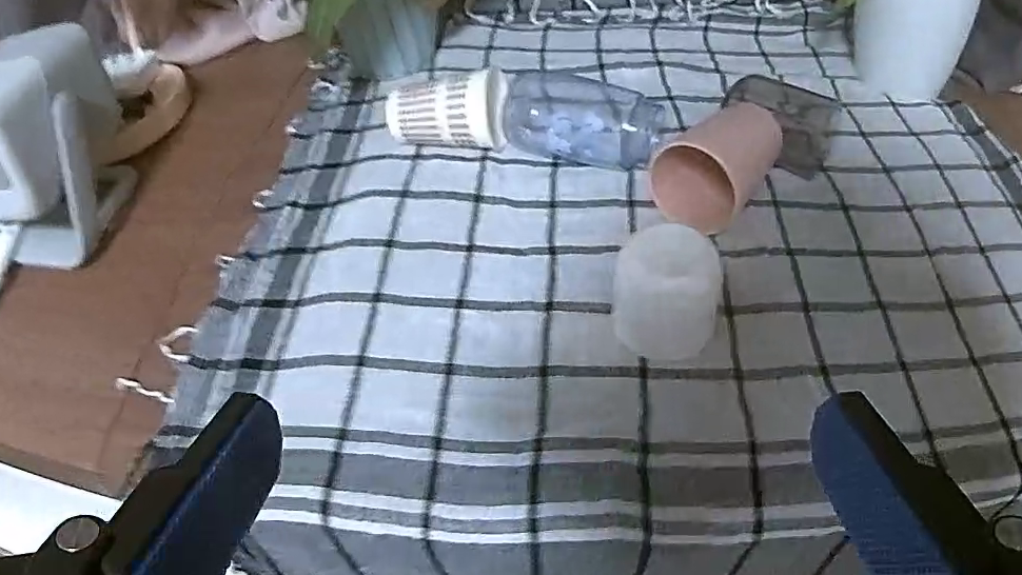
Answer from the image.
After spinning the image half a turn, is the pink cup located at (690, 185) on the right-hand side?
no
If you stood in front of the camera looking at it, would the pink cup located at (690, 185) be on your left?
yes
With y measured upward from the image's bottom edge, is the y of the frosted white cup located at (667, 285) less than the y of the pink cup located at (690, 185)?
yes
